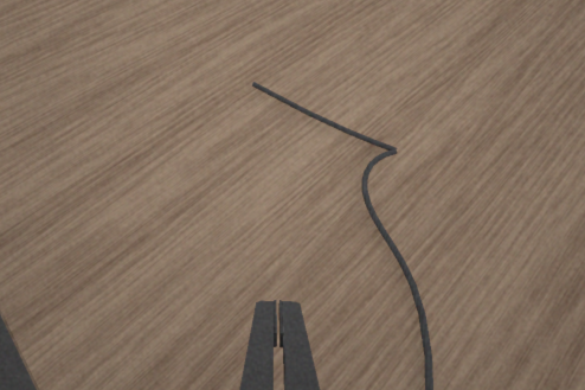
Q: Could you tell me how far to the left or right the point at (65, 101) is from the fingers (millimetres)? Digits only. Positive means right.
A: -151
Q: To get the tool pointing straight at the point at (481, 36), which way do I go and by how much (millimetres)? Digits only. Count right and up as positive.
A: (174, 111)
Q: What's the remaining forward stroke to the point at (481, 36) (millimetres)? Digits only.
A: 208
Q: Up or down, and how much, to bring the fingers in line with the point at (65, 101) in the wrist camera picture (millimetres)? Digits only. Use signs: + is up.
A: 60
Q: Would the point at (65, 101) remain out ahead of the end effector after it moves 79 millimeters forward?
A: Yep
